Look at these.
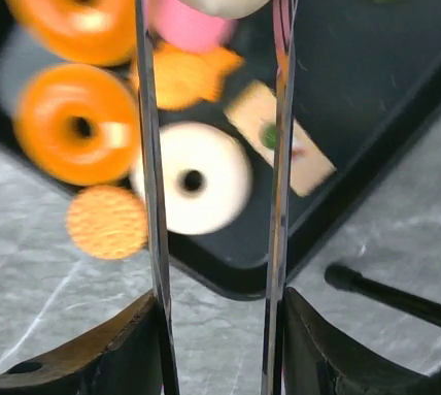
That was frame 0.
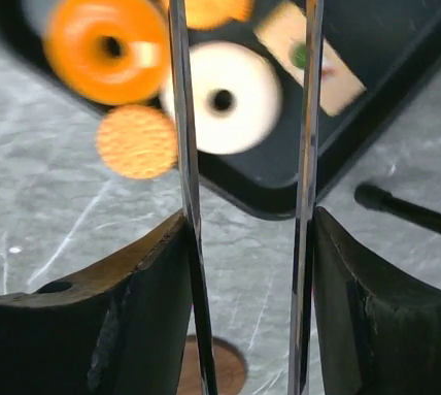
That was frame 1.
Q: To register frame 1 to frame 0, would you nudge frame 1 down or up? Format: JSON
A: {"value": "down"}
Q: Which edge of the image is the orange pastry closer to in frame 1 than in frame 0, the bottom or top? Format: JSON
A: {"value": "top"}
